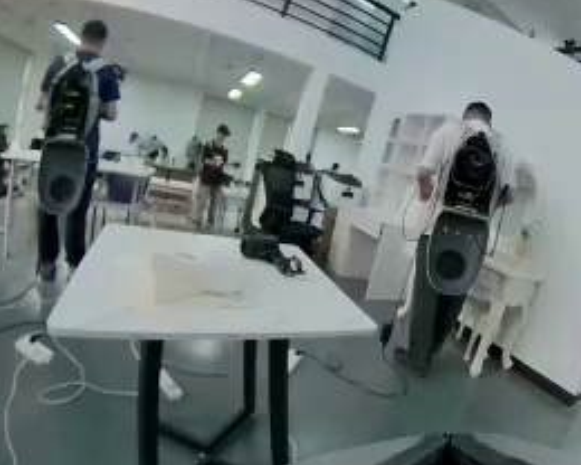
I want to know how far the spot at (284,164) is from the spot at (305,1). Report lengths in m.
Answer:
Estimated: 2.54 m.
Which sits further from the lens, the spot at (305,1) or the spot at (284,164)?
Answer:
the spot at (305,1)
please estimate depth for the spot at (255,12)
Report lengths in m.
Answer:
The depth is 4.26 m.
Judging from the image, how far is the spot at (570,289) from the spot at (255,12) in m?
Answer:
Around 4.73 m.
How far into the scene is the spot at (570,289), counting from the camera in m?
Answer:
Close to 1.70 m.
